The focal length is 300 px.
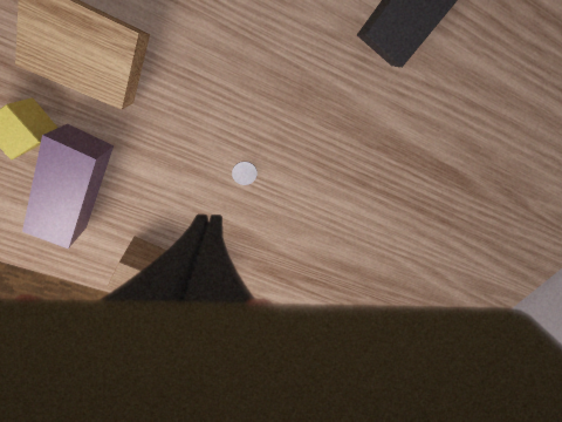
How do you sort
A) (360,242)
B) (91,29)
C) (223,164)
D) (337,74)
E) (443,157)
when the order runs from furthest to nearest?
(360,242) > (443,157) > (223,164) > (337,74) > (91,29)

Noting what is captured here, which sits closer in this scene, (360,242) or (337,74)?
(337,74)

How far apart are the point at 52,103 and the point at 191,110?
12.5 centimetres

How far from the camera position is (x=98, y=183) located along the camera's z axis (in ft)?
0.91

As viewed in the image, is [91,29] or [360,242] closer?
[91,29]

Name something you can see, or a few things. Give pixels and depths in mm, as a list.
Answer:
- block [81, 48]: 204 mm
- coin [244, 172]: 296 mm
- cube [18, 127]: 220 mm

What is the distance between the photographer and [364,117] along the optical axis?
0.28 m

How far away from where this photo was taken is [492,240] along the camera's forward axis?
374 mm

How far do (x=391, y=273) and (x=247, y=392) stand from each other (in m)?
0.39

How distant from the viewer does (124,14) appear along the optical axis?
221 millimetres

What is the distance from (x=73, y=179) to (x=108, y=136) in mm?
52

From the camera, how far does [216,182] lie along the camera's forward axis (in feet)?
0.98

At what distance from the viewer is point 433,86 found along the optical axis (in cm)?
27.7

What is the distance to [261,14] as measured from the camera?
9.20 inches

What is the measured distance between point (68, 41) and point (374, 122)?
0.26m

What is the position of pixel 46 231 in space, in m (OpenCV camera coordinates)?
(-0.228, 0.020, 0.264)

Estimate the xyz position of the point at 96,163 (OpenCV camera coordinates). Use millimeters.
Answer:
(-161, -41, 242)

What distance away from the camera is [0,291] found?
3.818 feet
